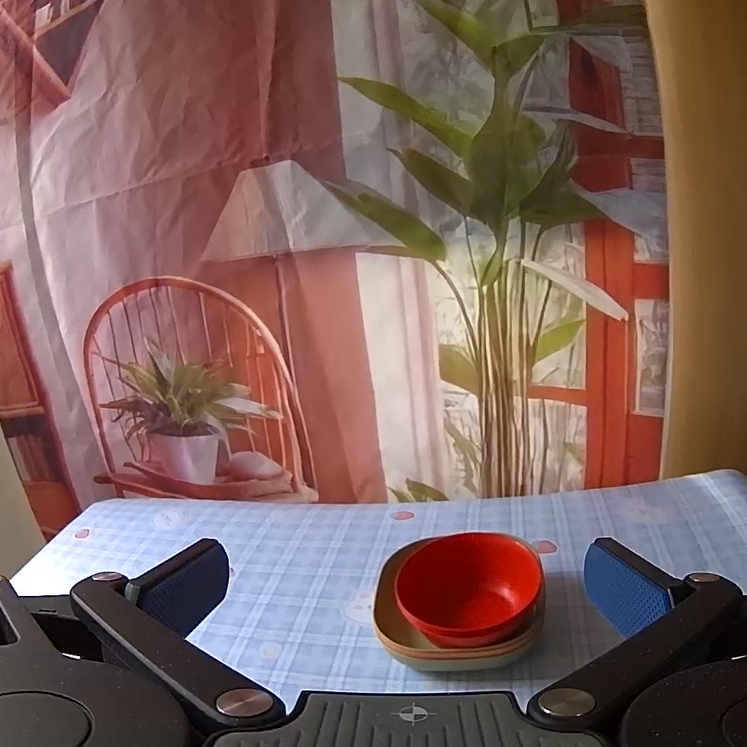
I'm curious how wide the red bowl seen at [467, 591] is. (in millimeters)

I'd estimate 118 millimeters.

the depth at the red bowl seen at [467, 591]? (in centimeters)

47.4 centimeters, roughly.

